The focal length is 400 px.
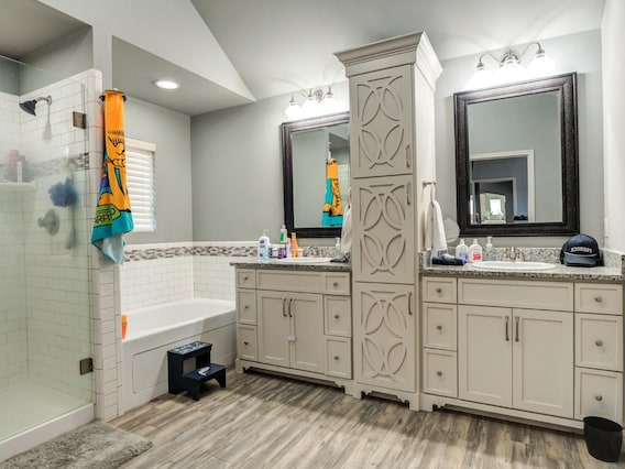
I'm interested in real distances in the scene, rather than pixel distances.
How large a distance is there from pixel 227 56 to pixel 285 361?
2687 mm

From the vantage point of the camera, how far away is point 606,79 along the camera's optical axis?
250cm

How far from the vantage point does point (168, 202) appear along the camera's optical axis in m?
4.20

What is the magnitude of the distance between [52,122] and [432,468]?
10.4 ft

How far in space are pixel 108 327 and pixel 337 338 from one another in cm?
157

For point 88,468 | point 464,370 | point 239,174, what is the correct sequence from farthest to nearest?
point 239,174 > point 464,370 > point 88,468

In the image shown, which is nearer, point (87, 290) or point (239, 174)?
point (87, 290)

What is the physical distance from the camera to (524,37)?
9.17 feet

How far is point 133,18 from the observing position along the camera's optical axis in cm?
277

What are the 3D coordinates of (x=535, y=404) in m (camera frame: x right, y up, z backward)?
(1.30, -0.99, -2.32)

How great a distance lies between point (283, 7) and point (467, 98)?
1558mm

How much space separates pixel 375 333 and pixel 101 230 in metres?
1.93

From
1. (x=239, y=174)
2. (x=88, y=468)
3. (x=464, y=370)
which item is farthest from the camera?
(x=239, y=174)

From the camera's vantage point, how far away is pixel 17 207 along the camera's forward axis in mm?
2830

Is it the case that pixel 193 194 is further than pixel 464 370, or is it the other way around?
pixel 193 194

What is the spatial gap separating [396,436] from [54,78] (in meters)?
3.18

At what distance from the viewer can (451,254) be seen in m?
3.08

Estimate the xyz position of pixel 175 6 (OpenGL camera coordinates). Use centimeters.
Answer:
(-105, 174, -306)

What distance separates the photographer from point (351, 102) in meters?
2.81

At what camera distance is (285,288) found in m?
3.18

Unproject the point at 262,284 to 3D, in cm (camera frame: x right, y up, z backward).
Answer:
(-41, -41, -330)

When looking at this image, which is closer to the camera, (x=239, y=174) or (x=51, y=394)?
(x=51, y=394)

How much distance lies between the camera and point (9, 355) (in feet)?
9.49
